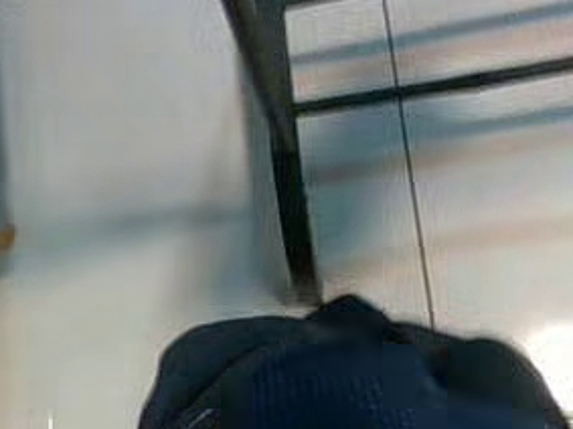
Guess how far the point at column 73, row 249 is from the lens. 89.8 centimetres.
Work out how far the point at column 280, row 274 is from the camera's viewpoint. 85.0 centimetres.
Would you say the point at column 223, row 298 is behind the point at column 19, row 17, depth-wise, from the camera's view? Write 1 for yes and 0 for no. 0
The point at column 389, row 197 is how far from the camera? 84.4 centimetres.
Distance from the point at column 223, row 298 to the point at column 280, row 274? 6.4 centimetres.
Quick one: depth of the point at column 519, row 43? 85.3 centimetres.
